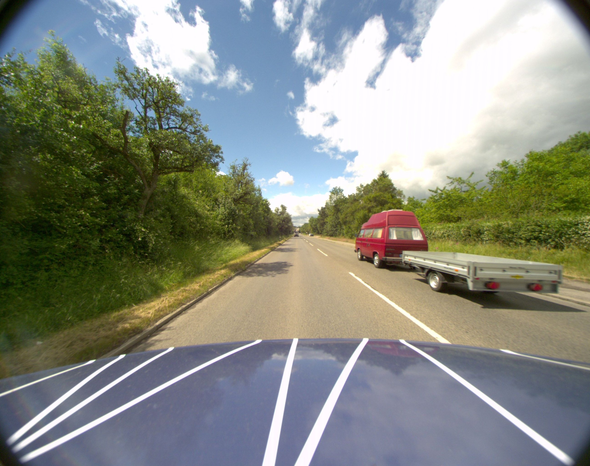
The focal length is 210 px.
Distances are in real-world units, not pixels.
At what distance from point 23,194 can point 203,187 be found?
15280mm

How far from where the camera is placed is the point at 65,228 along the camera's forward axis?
6012 mm

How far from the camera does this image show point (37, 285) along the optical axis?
16.2 ft

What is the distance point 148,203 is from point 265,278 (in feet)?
20.5

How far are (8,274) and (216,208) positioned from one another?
581 inches

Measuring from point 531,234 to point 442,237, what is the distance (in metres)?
7.79

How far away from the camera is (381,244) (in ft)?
27.4

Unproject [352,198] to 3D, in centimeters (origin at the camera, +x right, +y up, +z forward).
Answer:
(1353, 887, 4952)

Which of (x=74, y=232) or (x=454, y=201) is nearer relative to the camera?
(x=74, y=232)

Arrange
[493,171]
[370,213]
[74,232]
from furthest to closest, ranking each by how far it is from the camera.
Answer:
[370,213] > [493,171] > [74,232]

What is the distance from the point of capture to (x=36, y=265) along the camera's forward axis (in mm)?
5598

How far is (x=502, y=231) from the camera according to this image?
12104mm

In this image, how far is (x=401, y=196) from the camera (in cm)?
3727

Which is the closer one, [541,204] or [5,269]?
[5,269]

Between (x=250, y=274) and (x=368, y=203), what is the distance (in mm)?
29413

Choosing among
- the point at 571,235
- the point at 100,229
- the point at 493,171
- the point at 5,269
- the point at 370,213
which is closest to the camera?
the point at 5,269

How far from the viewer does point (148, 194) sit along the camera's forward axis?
864 cm

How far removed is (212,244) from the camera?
14.8 m

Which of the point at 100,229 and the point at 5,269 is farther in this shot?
the point at 100,229

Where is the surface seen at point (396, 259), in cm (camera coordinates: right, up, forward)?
(339, -80, 700)

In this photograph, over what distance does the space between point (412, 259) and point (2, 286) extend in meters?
10.6

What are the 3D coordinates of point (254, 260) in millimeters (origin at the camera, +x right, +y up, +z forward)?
(-2386, -1425, 11878)

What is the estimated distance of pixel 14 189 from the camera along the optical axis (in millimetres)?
4771
